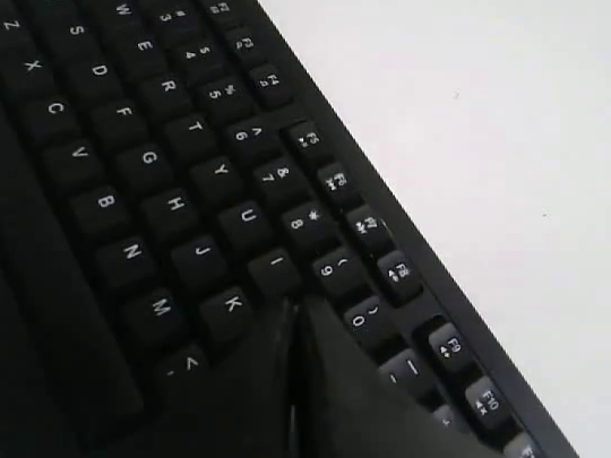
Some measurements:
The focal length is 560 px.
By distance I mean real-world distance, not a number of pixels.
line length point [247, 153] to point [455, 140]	4in
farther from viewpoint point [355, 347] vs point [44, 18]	Point [44, 18]
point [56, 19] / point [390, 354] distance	6in
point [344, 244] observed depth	7in
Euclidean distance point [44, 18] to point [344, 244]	5in
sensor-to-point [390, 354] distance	7in
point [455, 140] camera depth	10in
